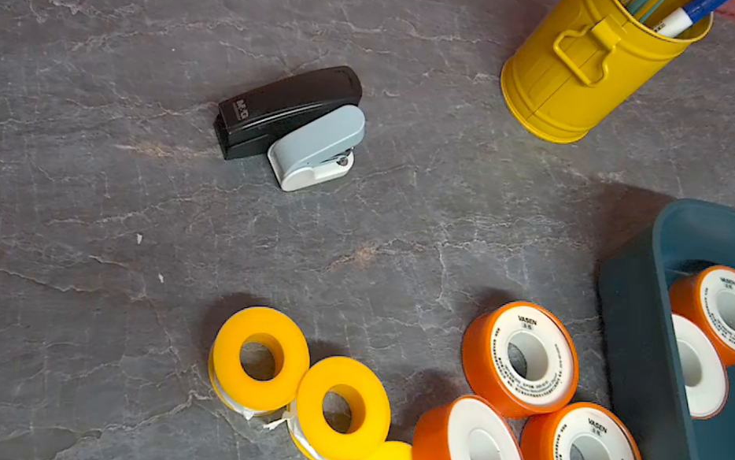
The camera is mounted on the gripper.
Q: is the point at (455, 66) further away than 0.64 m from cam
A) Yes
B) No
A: B
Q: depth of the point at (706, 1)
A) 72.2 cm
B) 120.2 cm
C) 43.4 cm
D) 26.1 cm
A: C
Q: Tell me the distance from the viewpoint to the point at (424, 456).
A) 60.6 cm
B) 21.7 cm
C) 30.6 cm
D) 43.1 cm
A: C
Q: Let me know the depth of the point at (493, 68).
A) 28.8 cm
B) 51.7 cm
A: B
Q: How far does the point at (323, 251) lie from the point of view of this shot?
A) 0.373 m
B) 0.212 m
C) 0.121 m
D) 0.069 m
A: A
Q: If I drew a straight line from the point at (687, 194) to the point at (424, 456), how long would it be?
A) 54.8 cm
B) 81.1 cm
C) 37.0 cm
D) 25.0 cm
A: C
